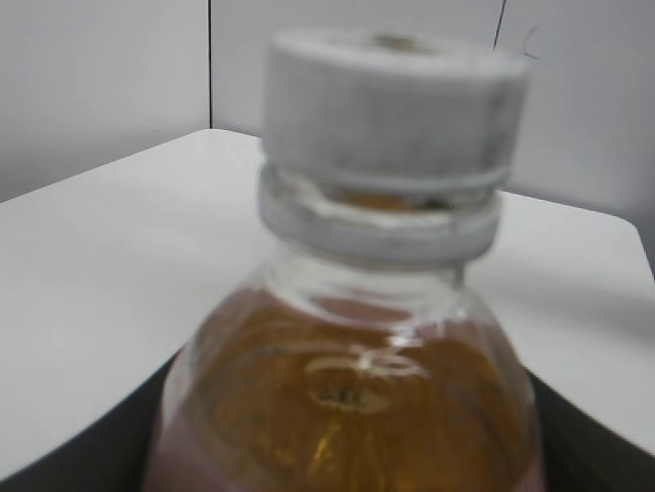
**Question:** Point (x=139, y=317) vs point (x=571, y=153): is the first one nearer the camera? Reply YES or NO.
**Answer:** YES

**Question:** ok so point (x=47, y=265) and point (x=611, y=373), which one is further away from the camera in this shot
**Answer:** Farther: point (x=47, y=265)

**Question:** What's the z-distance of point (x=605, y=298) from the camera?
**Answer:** Estimated at 43.2 cm.

